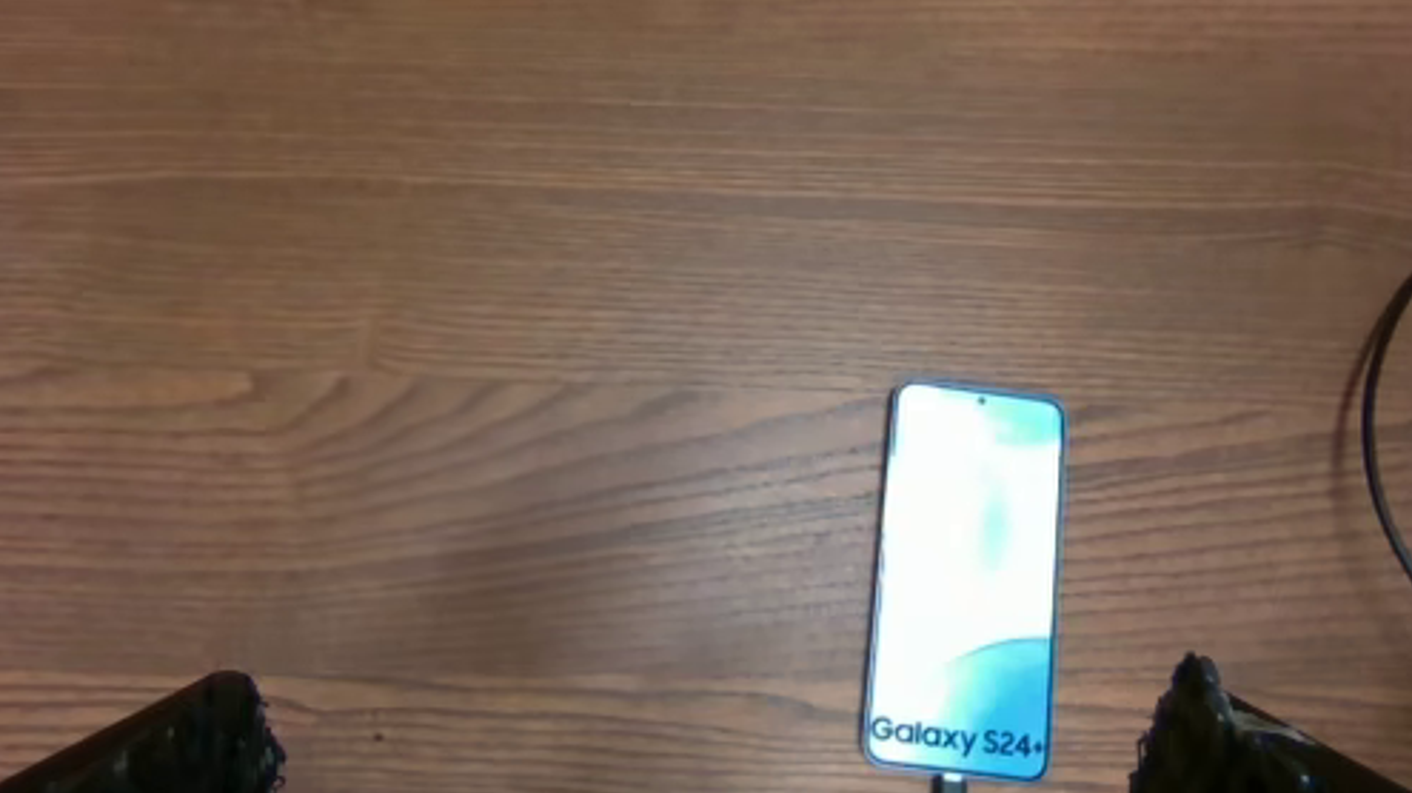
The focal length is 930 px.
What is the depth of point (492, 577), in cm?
37.8
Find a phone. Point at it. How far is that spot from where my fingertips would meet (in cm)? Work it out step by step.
Where the fingertips would meet: at (714, 728), depth ≈ 9.5 cm
Phone: at (971, 503), depth ≈ 39.1 cm
Ahead = object depth - fingertip depth = 39.1 - 9.5 = 29.6 cm
Right of the fingertips ≈ 10.5 cm
Down from the fingertips ≈ 1.0 cm
Straight-line distance = √(ahead² + right² + down²) = √(29.6² + 10.5² + 1.0²) = 31.4 cm
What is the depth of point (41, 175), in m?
0.402
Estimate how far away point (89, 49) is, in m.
0.417
